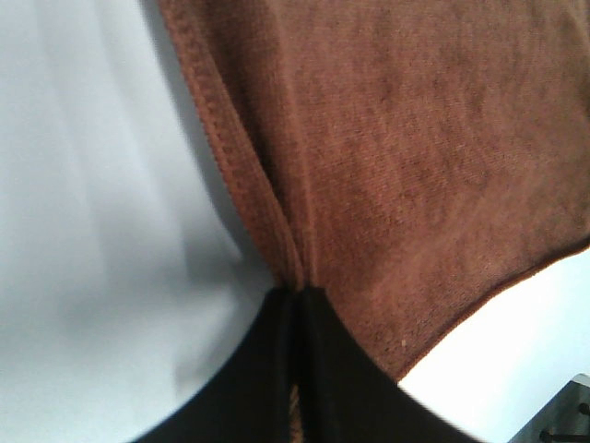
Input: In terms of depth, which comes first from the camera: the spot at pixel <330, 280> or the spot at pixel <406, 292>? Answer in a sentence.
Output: For the spot at pixel <330, 280> versus the spot at pixel <406, 292>, closer to the camera is the spot at pixel <330, 280>.
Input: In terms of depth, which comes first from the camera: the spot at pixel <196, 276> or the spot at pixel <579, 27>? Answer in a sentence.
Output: For the spot at pixel <196, 276> versus the spot at pixel <579, 27>, closer to the camera is the spot at pixel <196, 276>.
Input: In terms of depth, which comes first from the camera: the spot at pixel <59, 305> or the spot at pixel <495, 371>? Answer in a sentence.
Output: For the spot at pixel <59, 305> versus the spot at pixel <495, 371>, closer to the camera is the spot at pixel <59, 305>.
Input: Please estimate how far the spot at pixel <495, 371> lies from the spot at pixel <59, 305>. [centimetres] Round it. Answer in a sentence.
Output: The 3D distance between the spot at pixel <495, 371> and the spot at pixel <59, 305> comes to 22 cm.
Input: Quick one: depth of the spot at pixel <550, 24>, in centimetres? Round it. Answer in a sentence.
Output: In camera coordinates, the spot at pixel <550, 24> has a depth of 23 cm.
